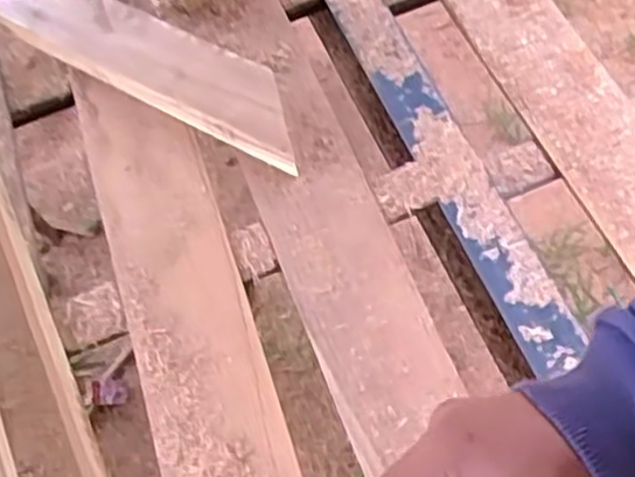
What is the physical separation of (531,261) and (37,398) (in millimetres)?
843

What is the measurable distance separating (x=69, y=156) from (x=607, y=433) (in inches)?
87.79

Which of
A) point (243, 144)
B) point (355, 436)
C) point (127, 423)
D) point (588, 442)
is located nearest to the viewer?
point (588, 442)

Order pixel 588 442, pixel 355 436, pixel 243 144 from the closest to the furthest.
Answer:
pixel 588 442 → pixel 355 436 → pixel 243 144

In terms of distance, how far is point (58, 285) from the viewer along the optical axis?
2188 mm

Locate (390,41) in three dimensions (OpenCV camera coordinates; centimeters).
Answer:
(12.8, -34.3, 146.8)

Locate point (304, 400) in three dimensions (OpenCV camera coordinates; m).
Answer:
(-0.033, 0.399, 2.049)

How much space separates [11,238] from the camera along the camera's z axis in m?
0.68

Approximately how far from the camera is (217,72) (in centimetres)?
136.7

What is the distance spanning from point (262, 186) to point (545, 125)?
0.53 metres

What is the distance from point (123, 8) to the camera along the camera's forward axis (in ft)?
4.75

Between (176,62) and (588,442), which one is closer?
(588,442)

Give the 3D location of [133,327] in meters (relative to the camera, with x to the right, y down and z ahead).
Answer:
(-0.272, 0.132, 1.254)

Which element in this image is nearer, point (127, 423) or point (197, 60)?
point (197, 60)

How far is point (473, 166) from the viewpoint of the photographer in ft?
4.43

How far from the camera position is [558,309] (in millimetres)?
1232

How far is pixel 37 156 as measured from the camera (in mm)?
2381

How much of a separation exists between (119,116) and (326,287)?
471 millimetres

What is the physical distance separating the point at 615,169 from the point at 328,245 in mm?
528

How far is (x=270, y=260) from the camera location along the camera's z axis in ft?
4.29

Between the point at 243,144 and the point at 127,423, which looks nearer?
the point at 243,144

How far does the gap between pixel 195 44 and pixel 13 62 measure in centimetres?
32.7

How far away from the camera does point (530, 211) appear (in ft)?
6.80
